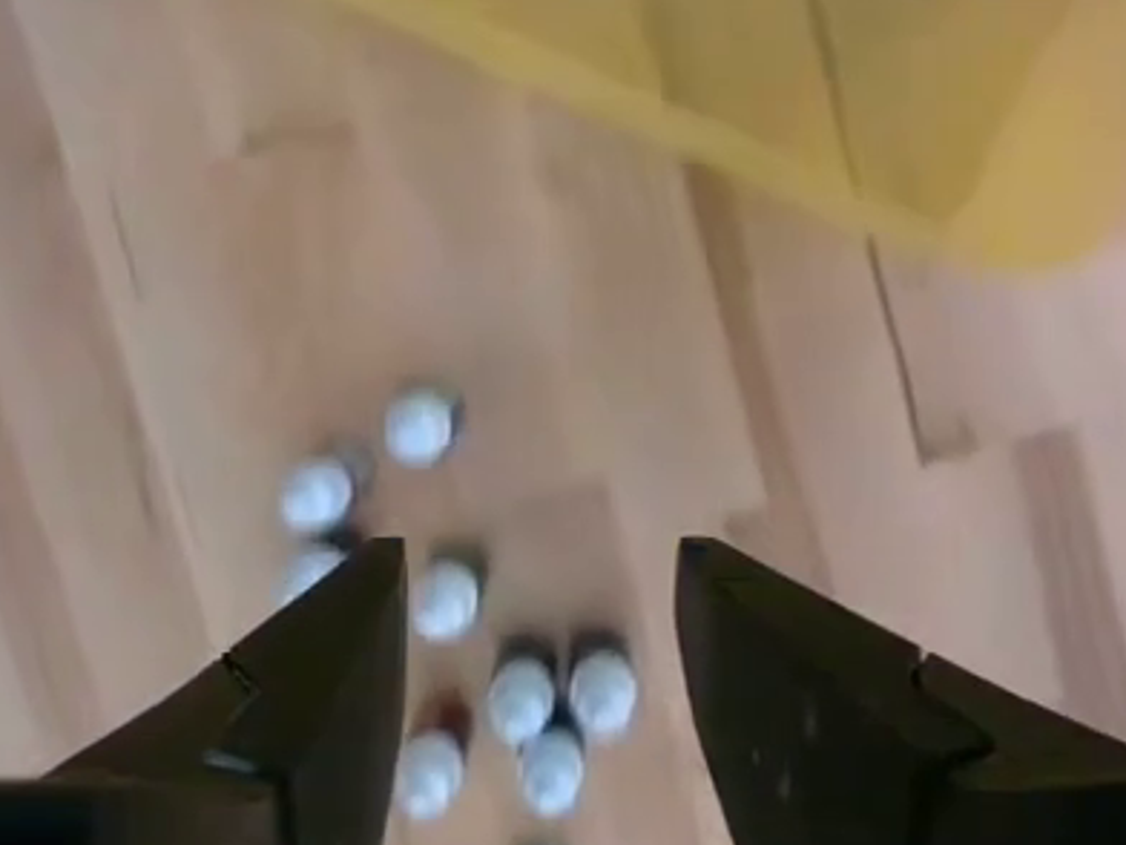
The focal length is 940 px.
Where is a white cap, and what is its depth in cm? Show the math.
Position in the image: (429, 780)
Edge pixels: (430, 731), (430, 817)
Size in the image = 817 - 731 = 86 px
Actual size: about 2.3 cm
Distance from the camera = focal length * actual size / size in the image = 940 * 2.3 / 86 = 25.1 cm
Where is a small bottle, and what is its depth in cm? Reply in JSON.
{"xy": [423, 423], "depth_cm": 24.0}
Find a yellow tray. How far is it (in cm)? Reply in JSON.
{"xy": [926, 70], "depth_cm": 25.4}
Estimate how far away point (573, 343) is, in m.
0.274
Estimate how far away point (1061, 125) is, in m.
0.251
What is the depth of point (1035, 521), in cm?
26.5
